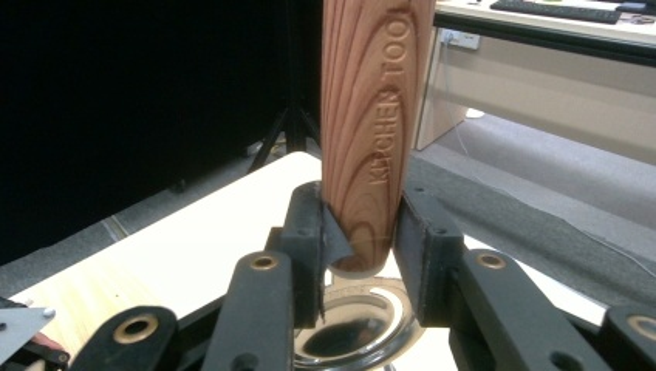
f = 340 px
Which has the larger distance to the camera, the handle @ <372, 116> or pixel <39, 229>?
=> pixel <39, 229>
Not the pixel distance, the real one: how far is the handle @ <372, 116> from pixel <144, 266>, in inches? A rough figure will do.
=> 18 in
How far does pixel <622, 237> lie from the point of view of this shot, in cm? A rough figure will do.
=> 142 cm
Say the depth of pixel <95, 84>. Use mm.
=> 1059 mm
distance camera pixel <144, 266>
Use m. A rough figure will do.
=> 0.45 m
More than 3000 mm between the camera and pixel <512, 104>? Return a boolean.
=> false
